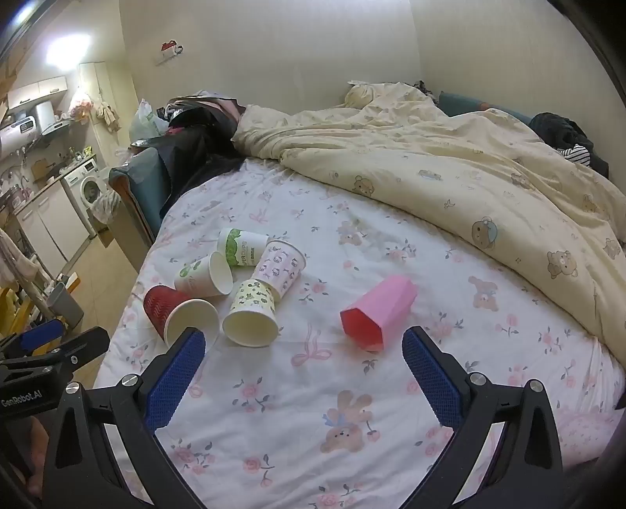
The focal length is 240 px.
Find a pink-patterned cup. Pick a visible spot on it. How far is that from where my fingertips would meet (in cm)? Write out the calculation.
Where the fingertips would meet: pixel (305, 326), depth ≈ 12.9 cm
Pink-patterned cup: pixel (279, 264), depth ≈ 33.8 cm
Forward = object depth − fingertip depth = 33.8 − 12.9 = 20.9 cm
Right of the fingertips ≈ -3.5 cm
Down from the fingertips ≈ -3.1 cm
Straight-line distance = √(forward² + right² + down²) = √(20.9² + (-3.5)² + (-3.1)²) = 21.4 cm
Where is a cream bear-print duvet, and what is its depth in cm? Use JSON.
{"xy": [450, 168], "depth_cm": 46.2}
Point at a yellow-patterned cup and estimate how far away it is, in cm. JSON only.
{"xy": [252, 312], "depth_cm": 26.9}
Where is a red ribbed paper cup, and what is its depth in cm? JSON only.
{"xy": [169, 306], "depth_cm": 26.5}
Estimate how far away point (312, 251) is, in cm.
43.4
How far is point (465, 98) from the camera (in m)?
0.87
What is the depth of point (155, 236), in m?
0.58
